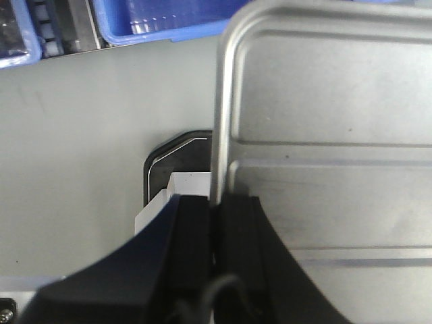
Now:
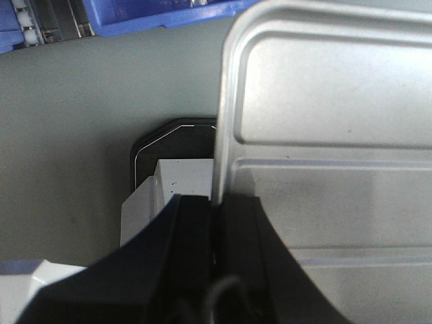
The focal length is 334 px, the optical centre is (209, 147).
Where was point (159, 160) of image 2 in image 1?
[173, 173]
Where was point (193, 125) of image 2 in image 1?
[206, 138]
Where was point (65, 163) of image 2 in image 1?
[83, 177]
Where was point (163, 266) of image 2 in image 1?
on the gripper
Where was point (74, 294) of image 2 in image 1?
on the gripper
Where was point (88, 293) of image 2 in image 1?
on the gripper
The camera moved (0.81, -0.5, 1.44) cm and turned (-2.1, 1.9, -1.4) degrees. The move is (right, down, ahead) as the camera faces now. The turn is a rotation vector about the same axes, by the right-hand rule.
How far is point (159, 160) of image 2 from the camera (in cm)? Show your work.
Match in image 1: (173, 173)
Lens distortion: small
Without the rotation = (173, 173) rotated by (2.1, -1.9, 1.4) degrees = (161, 160)
Disparity in x = 161 - 159 = 2 px, too small to triangulate
Depth ~ 96.7 cm
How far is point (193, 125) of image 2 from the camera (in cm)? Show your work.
Match in image 1: (206, 138)
Lens distortion: small
Without the rotation = (206, 138) rotated by (2.1, -1.9, 1.4) degrees = (195, 126)
Disparity in x = 195 - 193 = 2 px, too small to triangulate
Depth ~ 89.3 cm
